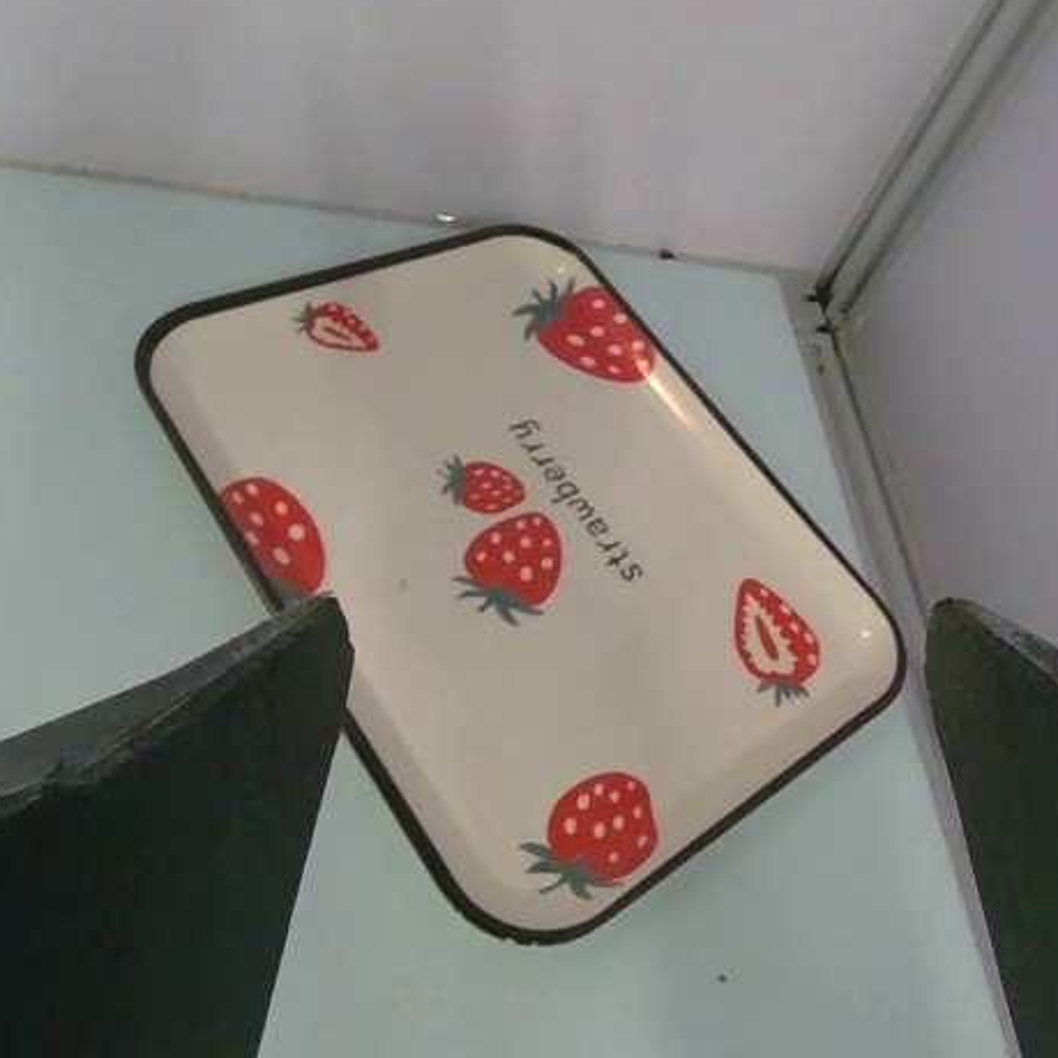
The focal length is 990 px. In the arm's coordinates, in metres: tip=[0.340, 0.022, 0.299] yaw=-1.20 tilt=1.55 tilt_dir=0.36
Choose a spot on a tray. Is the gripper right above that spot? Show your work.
Tray: at (464, 459)
Going straight down, the gripper lands at: (441, 1011)
Error right in the image ≈ -0.020 m, after correcting for the viewing angle (in raw pixels, the point is right of the landing spot)
Error up in the image ≈ 0.254 m
Image right, in the arm's axes = (cos(yaw), sin(yaw)) = (cos(-1.20), sin(-1.20)) = (0.362, -0.932)
Image up, in the arm's axes = (-sin(yaw), cos(yaw)) = (0.932, 0.362)
Move = error right * image right + error up * image up = -0.020 * (0.362, -0.932) + 0.254 * (0.932, 0.362) = (0.229, 0.111) m
Goal = tip + move = (0.340, 0.022) + (0.229, 0.111) = (0.569, 0.133) m
Distance to move = sqrt(0.229^2 + 0.111^2) = 0.254 m
Lined up (within 0.02 m)? 0.254 >= 0.02, so no
